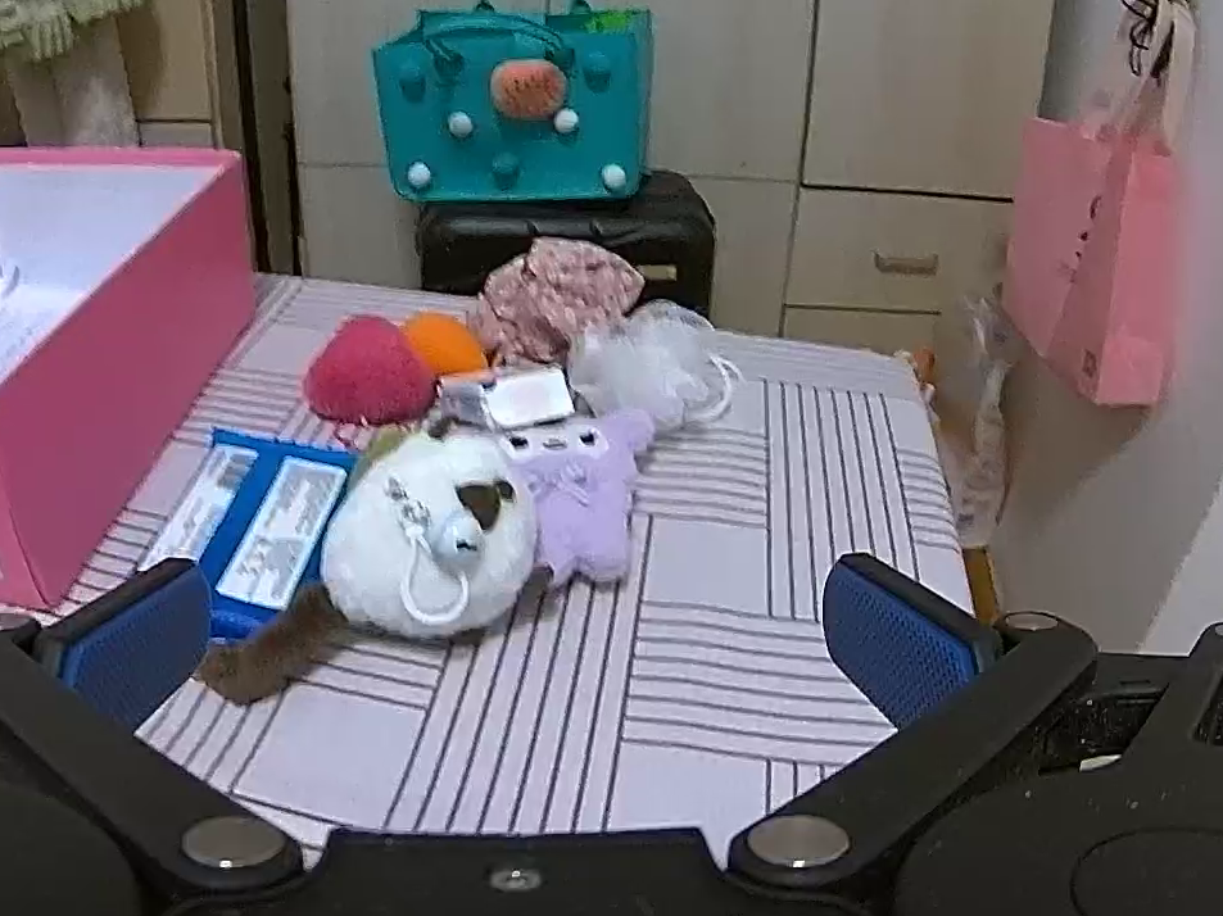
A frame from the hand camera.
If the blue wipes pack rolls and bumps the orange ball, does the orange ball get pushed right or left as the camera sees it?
Right
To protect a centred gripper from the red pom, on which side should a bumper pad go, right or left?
Left
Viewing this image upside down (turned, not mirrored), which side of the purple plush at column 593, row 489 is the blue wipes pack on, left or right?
Right
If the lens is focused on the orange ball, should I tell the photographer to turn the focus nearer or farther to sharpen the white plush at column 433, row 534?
Nearer
